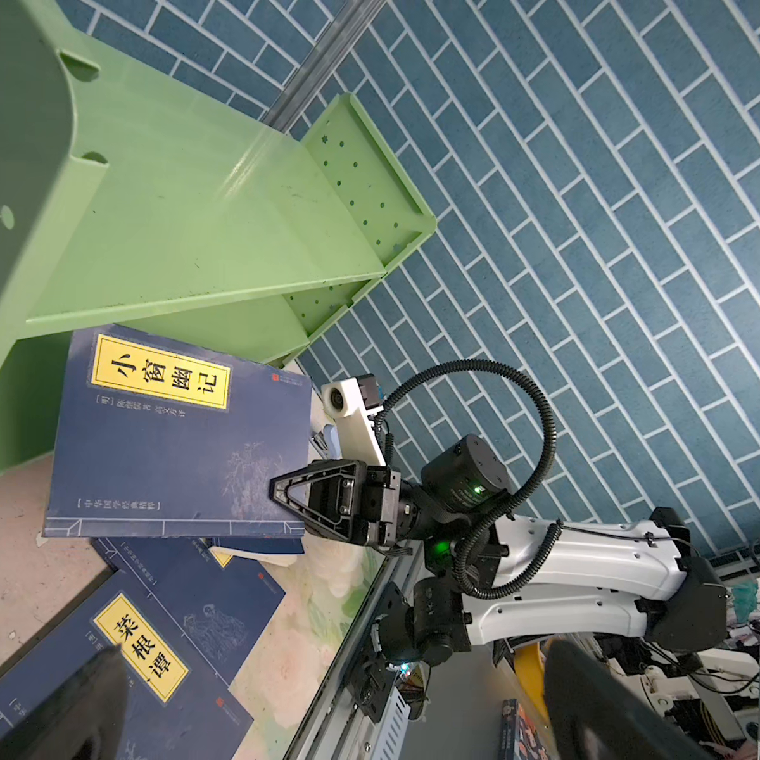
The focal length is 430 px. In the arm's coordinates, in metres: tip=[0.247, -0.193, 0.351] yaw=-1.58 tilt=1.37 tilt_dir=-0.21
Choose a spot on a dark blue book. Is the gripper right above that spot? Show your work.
Dark blue book: at (183, 423)
Spot straight below the gripper: left of the picture
Error right in the picture ≈ 0.002 m
Error up in the picture ≈ 0.179 m
Picture right, in the arm's axes = (cos(yaw), sin(yaw)) = (cos(-1.58), sin(-1.58)) = (-0.009, -1.000)
Picture up, in the arm's axes = (-sin(yaw), cos(yaw)) = (1.000, -0.009)
Move = error right * picture right + error up * picture up = 0.002 * (-0.009, -1.000) + 0.179 * (1.000, -0.009) = (0.179, -0.004) m
New position = tip + move = (0.247, -0.193) + (0.179, -0.004) = (0.426, -0.197) m
Length of the move = sqrt(0.179^2 + (-0.004)^2) = 0.179 m
Lined up (within 0.02 m)? 0.179 >= 0.02, so no
